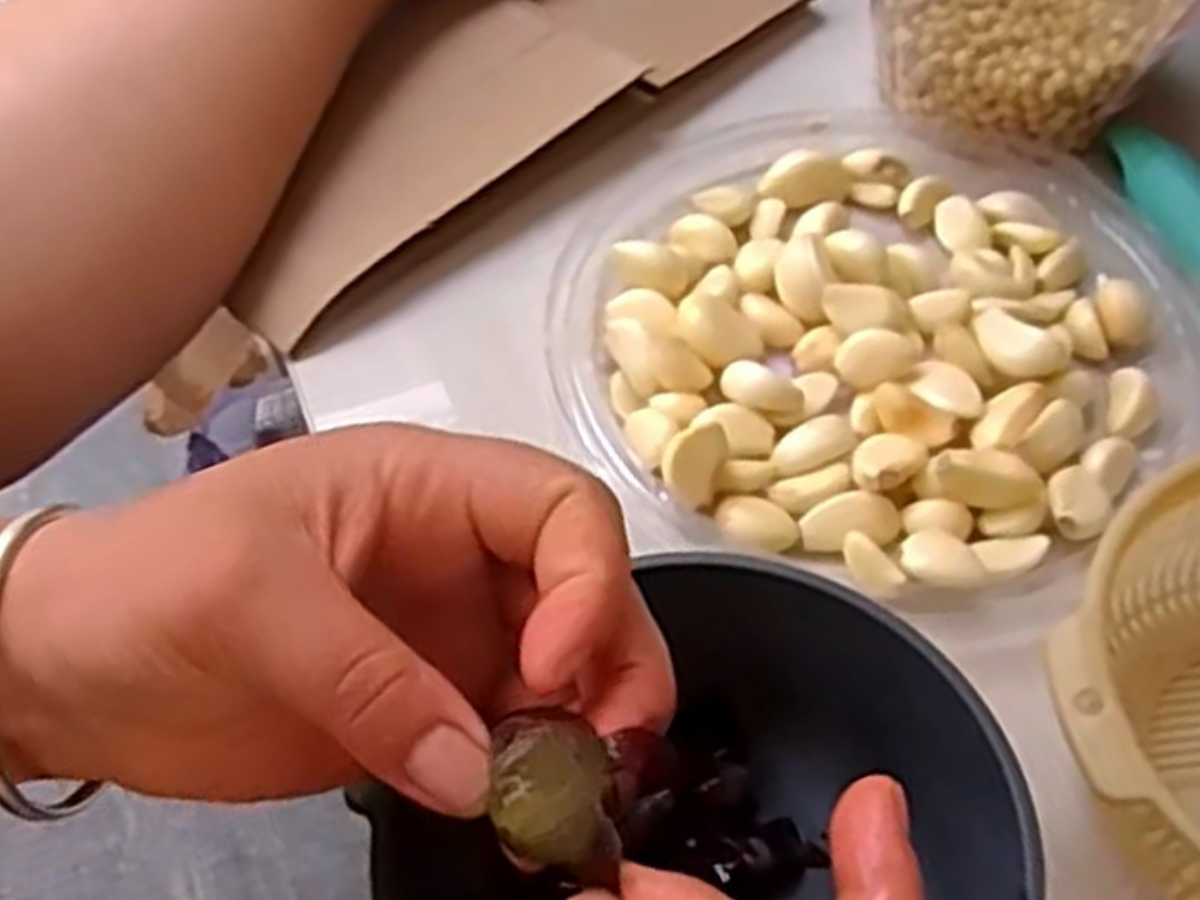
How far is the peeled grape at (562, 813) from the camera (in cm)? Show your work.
Endpoints: (559, 712), (559, 879)
True size: about 3.0 cm
Size in the image = 879 - 712 = 167 px
Focal length: about 1270 px
Depth = focal length * true size / size in the image = 1270 * 3.0 / 167 = 22.8 cm
